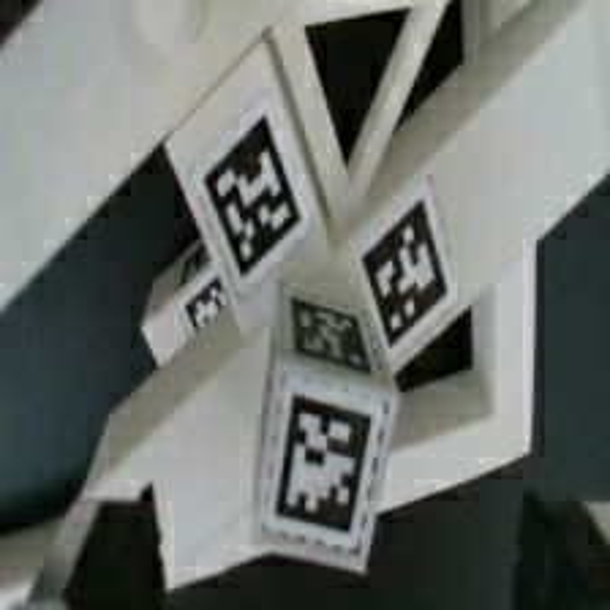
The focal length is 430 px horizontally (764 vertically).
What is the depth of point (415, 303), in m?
0.131
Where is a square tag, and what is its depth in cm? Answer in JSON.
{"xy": [249, 189], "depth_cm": 11.9}
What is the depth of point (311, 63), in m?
0.120
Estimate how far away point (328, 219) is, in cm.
13.2
